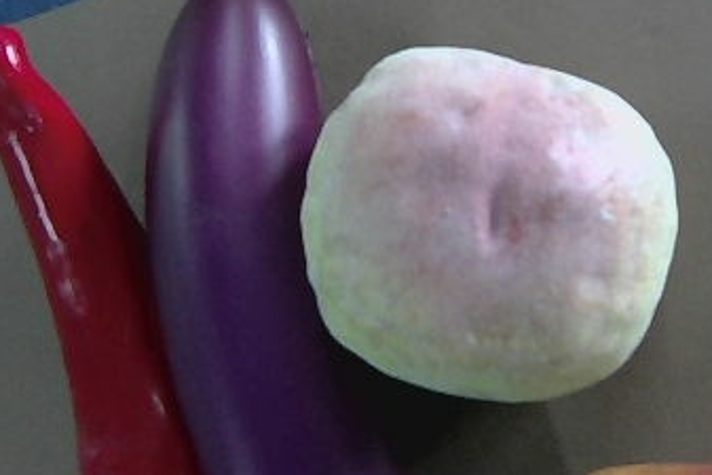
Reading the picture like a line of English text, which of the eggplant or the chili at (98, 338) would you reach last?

The eggplant

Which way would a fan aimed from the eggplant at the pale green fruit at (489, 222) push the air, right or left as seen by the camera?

Right

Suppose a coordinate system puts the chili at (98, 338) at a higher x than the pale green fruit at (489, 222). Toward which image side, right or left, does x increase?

Left

